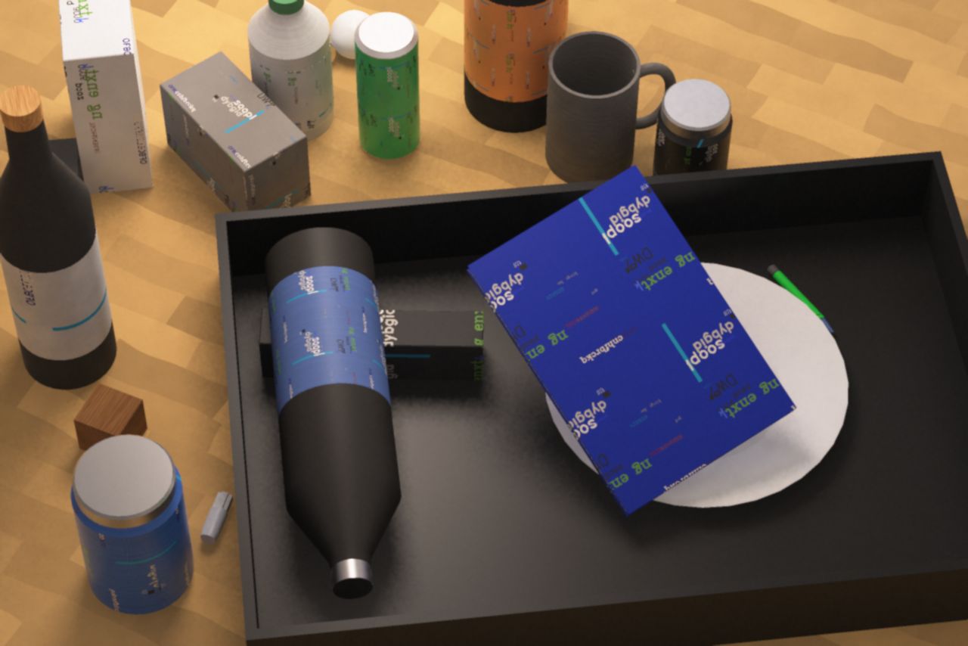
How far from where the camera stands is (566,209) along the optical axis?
2021 mm

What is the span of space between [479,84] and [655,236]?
10.72 inches

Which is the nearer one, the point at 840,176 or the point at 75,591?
the point at 75,591

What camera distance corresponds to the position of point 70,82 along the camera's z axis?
2086mm

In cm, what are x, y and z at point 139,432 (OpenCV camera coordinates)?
(-27.2, 8.6, 203.6)

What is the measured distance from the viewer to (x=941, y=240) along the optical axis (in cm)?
212.6

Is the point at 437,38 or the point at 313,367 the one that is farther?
the point at 437,38

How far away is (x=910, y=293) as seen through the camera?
213.4 cm

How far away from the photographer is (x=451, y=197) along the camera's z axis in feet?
6.889

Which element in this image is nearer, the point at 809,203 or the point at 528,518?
the point at 528,518

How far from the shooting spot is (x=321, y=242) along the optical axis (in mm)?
2050

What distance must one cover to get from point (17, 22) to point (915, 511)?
0.919 meters

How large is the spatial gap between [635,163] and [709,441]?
13.04 inches

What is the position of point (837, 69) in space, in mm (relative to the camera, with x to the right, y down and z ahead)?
(314, -225, 2292)

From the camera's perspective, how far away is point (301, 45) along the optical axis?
215.0cm

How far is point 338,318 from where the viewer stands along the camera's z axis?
2005 millimetres

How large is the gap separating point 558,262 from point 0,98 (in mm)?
449
